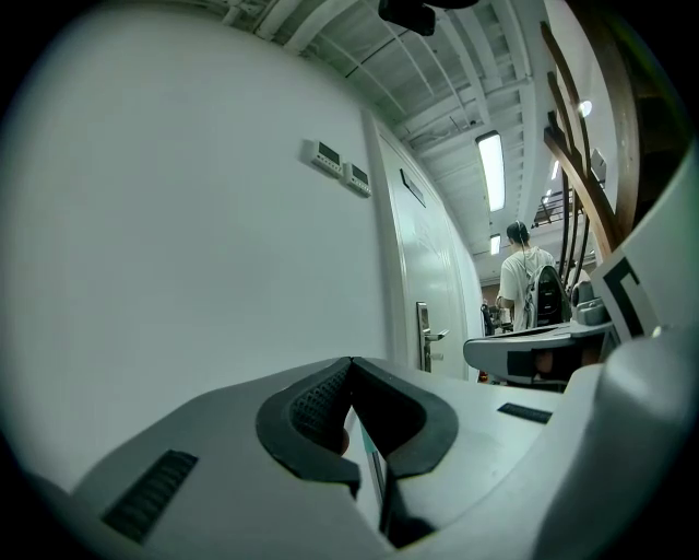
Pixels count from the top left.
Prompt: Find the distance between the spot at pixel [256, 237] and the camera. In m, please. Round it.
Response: 0.22 m

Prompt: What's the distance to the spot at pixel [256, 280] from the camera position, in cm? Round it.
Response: 21 cm

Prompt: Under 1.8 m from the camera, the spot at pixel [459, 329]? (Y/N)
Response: Y

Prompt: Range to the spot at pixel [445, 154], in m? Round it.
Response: 1.46 m

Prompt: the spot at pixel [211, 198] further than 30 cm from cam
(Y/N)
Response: N

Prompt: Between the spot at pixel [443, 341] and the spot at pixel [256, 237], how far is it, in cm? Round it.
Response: 90 cm

